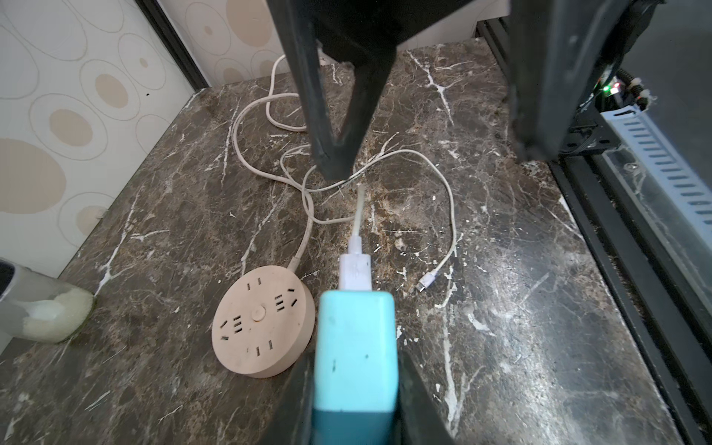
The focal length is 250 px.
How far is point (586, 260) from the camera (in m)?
0.248
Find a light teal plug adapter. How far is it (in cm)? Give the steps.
Position in the image: (357, 354)
Edges: (318, 314), (394, 317)
Span in the image = sqrt((394 - 318)^2 + (317 - 314)^2) = 76 px
Actual span: about 2.5 cm
Depth = focal length * actual span / span in the image = 250 * 2.5 / 76 = 8.2 cm
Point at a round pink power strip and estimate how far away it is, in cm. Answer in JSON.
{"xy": [263, 322], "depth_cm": 24.8}
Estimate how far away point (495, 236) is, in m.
0.280
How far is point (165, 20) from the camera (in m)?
0.594
